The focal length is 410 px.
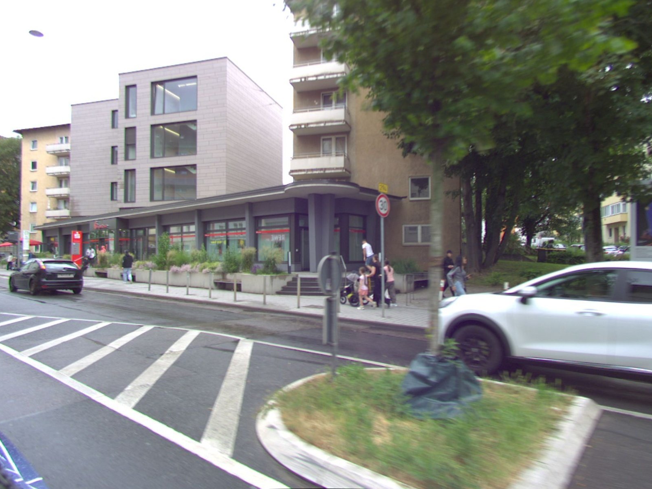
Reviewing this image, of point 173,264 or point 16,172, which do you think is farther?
point 16,172

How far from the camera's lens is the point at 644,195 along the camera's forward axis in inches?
354

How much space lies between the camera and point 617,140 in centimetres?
945

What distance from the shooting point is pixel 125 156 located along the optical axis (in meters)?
34.6

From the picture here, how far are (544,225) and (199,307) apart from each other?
130 ft

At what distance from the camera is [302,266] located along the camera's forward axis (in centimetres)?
2172

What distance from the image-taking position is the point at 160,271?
2225 centimetres

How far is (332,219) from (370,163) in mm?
5776

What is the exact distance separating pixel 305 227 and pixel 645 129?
1607cm

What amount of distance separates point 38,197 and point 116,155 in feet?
93.4

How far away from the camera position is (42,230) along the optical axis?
144 feet

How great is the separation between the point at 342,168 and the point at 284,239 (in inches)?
205

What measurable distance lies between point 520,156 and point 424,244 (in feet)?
22.8

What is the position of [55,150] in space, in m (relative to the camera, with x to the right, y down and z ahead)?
(-34.46, -11.68, 51.48)

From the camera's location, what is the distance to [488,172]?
21443mm

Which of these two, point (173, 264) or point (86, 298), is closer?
point (86, 298)

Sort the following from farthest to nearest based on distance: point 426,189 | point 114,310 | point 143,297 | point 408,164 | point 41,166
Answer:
point 41,166
point 426,189
point 408,164
point 143,297
point 114,310

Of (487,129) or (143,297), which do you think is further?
(143,297)

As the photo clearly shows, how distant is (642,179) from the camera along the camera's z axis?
928 centimetres

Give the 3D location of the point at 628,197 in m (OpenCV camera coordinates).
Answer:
(6.85, -1.04, 9.23)

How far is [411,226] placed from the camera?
23578 millimetres

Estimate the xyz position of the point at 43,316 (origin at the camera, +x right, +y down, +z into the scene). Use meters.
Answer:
(-7.22, 1.79, 10.37)

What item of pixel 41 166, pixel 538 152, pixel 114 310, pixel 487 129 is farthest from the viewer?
pixel 41 166
